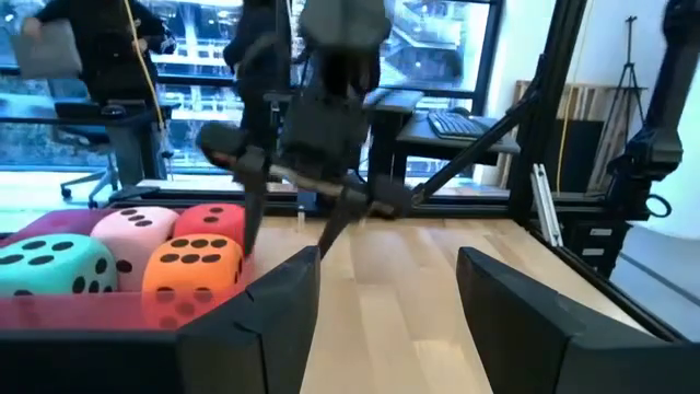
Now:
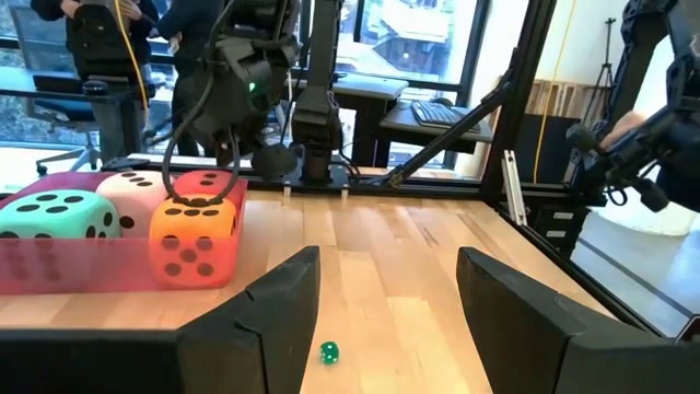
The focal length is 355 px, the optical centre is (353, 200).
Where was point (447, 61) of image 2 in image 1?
[461, 68]
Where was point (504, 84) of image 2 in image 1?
[532, 93]
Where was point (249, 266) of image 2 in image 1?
hidden
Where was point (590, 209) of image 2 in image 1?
[630, 224]
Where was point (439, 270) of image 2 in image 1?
hidden
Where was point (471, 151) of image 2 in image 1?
[494, 163]
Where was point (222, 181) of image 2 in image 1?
[228, 216]
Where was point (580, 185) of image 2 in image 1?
[617, 197]
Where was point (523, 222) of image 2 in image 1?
[558, 242]
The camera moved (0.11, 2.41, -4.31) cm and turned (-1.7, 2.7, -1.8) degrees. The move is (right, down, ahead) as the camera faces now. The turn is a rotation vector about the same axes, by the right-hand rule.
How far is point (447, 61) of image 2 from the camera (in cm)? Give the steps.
Match in image 1: (461, 68)
Lens distortion: small
Corrected for the turn = (461, 68) rotated by (1.7, -2.7, 1.8) degrees = (448, 61)
Disparity in x = 448 - 447 = 1 px, too small to triangulate
Depth by eye ~ 329.4 cm
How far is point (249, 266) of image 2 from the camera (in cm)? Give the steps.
Match in image 1: hidden, so can't triangulate
Depth by eye ~ 44.5 cm
